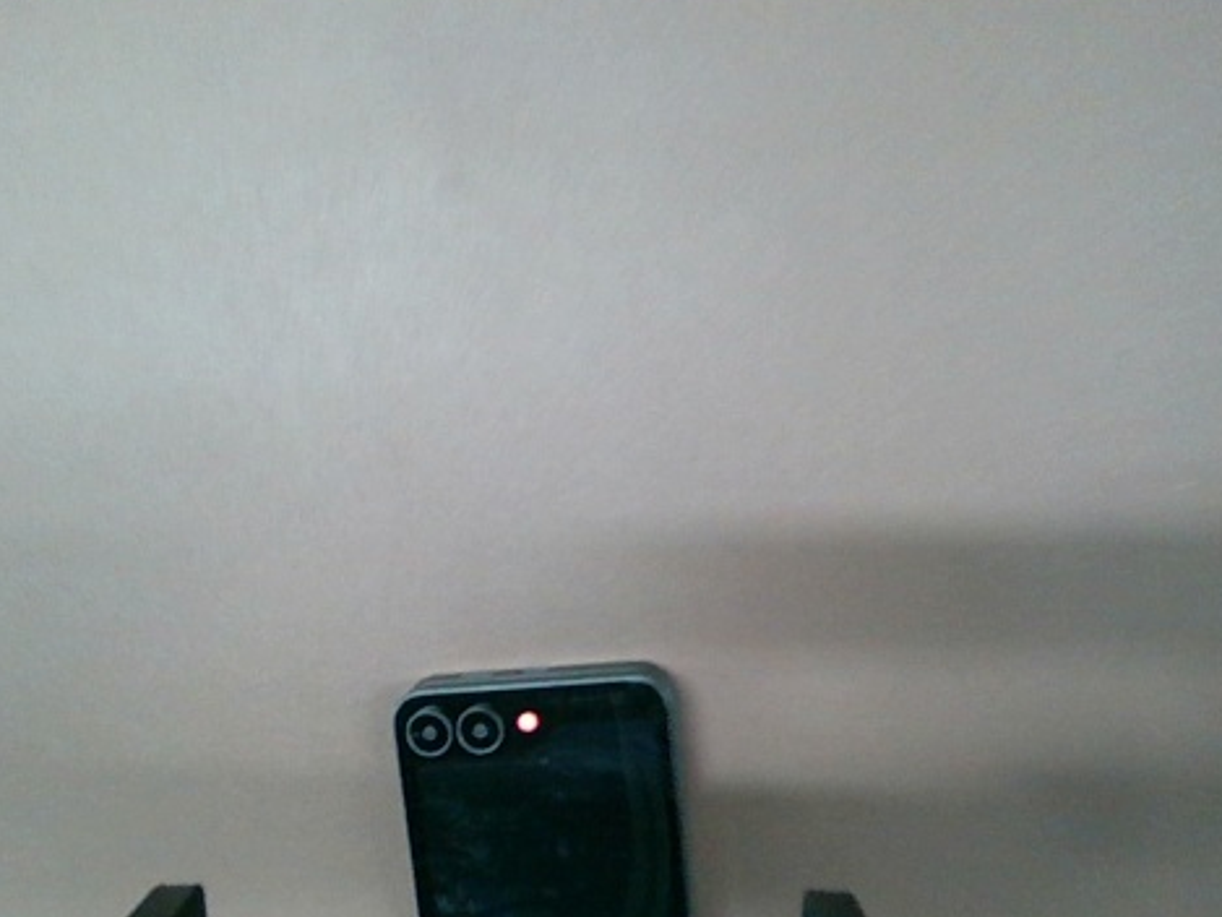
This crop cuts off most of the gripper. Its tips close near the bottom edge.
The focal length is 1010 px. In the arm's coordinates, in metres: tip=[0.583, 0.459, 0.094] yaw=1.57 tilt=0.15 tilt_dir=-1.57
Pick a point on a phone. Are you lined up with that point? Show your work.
Phone: pixel (535, 772)
Spot straight below the gripper: (584, 749)
Error right in the picture ≈ -0.012 m
Error up in the picture ≈ -0.007 m
Picture right, in the arm's axes = (cos(yaw), sin(yaw)) = (cos(1.57), sin(1.57)) = (0.001, 1.000)
Picture up, in the arm's axes = (-sin(yaw), cos(yaw)) = (-1.000, 0.001)
Move = error right × picture right + error up × picture up = -0.012 × (0.001, 1.000) + (-0.007) × (-1.000, 0.001) = (0.007, -0.012) m
Goal = tip + move = (0.583, 0.459) + (0.007, -0.012) = (0.590, 0.447) m
Length of the move = √(0.007² + (-0.012)²) = 0.014 m
Lined up (within 0.02 m)? 0.014 < 0.02, so yes
